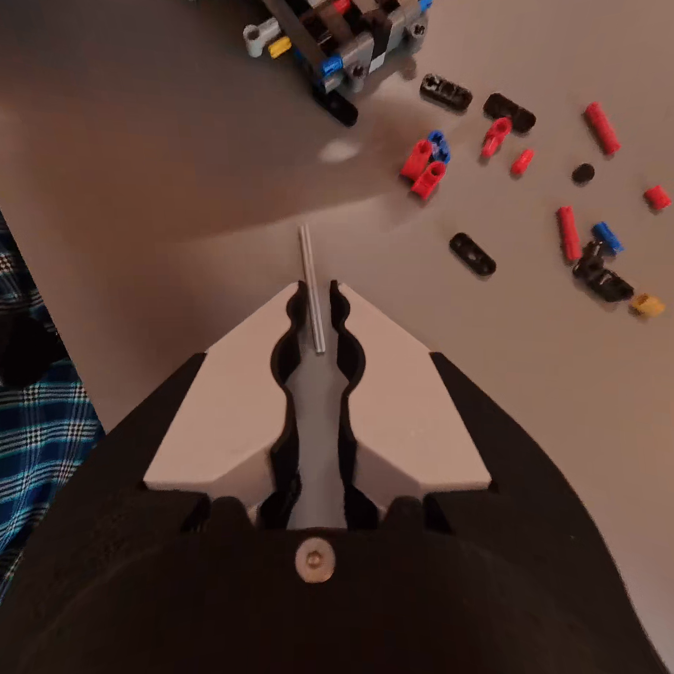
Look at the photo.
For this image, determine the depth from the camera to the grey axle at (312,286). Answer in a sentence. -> The distance between the lens and the grey axle at (312,286) is 6.0 inches.
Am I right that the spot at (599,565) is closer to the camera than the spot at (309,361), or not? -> Yes.
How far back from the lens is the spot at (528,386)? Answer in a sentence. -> From the lens, the spot at (528,386) is about 6.3 inches away.
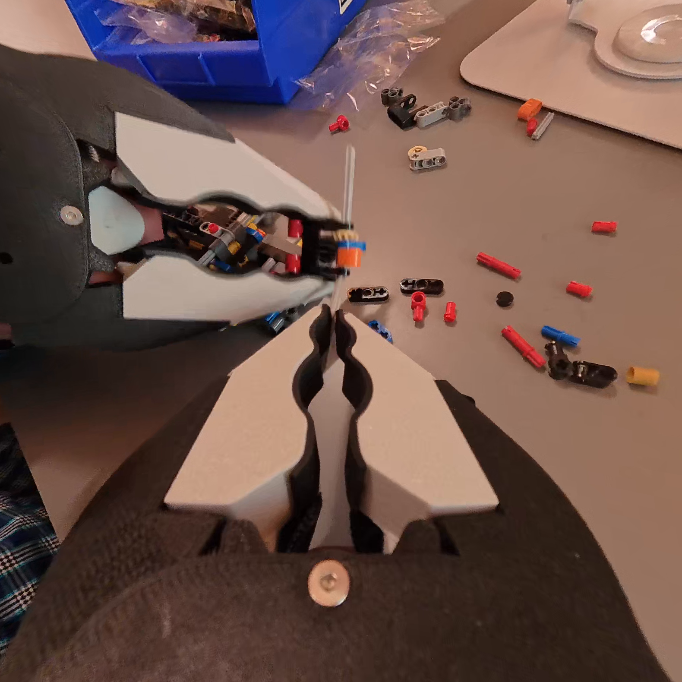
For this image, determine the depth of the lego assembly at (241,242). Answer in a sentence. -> The distance between the lens and the lego assembly at (241,242) is 8.2 inches.
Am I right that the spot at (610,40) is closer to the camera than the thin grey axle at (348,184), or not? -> No.
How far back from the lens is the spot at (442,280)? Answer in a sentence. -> From the lens, the spot at (442,280) is about 7.7 inches away.
